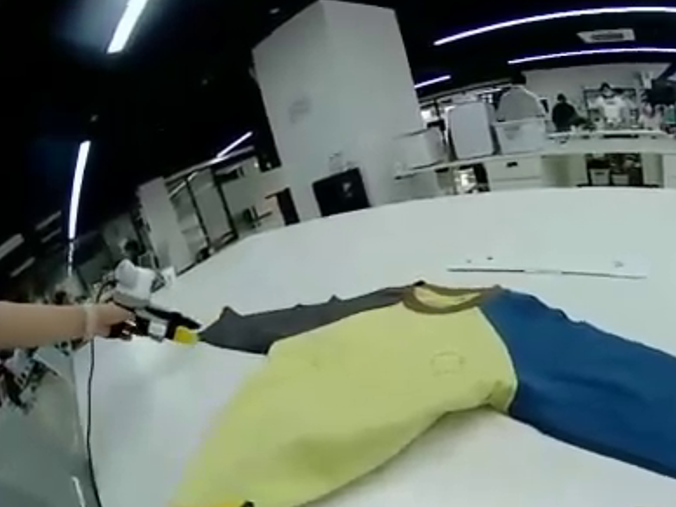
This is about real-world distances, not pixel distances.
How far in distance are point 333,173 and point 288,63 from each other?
1.173 m

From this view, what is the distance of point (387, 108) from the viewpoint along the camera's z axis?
3080 millimetres

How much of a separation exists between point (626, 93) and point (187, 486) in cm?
649.0

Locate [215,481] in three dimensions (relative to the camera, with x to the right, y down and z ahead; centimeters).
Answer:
(-10.8, 16.6, 23.6)

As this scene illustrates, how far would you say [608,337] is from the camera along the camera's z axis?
260 mm

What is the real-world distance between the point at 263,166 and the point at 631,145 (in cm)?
320.7

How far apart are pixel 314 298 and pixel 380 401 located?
36.8cm

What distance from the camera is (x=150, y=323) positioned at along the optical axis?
1.871 feet

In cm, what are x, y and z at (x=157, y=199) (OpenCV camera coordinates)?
(-310.3, -105.4, 571.1)

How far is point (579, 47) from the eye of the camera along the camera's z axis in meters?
4.419

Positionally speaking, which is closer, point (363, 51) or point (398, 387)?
point (398, 387)

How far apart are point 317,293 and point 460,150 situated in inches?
82.91

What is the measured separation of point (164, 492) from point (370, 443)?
0.236 m

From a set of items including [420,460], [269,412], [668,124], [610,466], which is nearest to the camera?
[610,466]

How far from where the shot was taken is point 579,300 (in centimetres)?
34.3

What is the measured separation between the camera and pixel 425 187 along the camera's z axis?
10.027ft

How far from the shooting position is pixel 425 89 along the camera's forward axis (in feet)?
19.194

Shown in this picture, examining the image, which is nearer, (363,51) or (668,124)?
(363,51)

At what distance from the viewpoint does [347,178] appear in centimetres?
281.7

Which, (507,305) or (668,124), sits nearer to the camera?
(507,305)

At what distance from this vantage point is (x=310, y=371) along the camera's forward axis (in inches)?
14.89

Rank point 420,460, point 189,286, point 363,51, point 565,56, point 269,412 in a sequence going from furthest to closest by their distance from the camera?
point 565,56 > point 363,51 > point 189,286 > point 269,412 > point 420,460

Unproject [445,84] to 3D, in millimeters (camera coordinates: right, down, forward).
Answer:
(1634, -3046, 5786)
